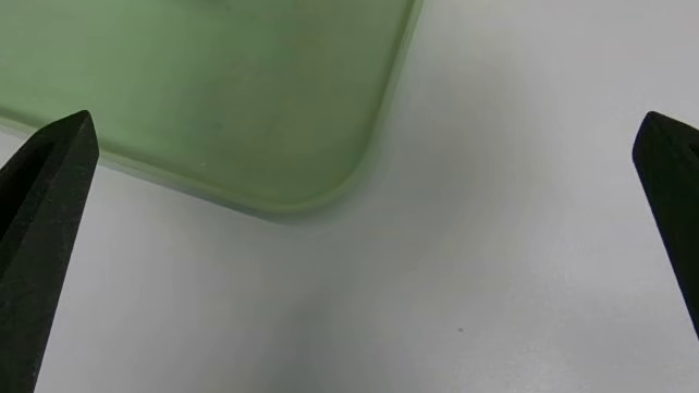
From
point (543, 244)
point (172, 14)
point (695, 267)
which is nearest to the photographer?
point (695, 267)

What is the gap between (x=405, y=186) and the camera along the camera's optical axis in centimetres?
26.3

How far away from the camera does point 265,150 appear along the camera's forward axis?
0.269 m

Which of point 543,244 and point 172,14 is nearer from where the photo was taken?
point 543,244

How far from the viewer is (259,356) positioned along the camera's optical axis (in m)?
0.262

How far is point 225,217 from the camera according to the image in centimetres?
26.9

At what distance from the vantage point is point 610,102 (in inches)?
10.21

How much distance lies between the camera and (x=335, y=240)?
10.39 inches

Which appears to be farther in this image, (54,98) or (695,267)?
(54,98)

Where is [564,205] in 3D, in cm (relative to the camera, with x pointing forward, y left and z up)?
(25.7, -7.6, -0.3)

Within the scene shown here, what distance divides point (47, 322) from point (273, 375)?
0.562 feet

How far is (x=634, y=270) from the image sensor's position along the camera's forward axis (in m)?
0.252

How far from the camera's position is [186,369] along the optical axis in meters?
0.264

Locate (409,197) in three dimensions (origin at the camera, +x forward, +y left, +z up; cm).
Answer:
(26.3, -2.2, 0.0)

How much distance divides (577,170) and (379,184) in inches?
2.78

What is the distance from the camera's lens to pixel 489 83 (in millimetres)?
264

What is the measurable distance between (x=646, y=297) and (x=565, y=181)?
0.157ft

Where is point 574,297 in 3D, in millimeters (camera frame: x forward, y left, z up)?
(253, -78, -35)

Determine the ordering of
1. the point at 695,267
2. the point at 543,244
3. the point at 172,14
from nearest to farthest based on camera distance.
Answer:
the point at 695,267 < the point at 543,244 < the point at 172,14

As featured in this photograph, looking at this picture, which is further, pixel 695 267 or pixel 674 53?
pixel 674 53

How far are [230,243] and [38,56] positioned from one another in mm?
114

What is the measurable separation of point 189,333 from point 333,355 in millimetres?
55

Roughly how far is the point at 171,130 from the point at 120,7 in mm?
57
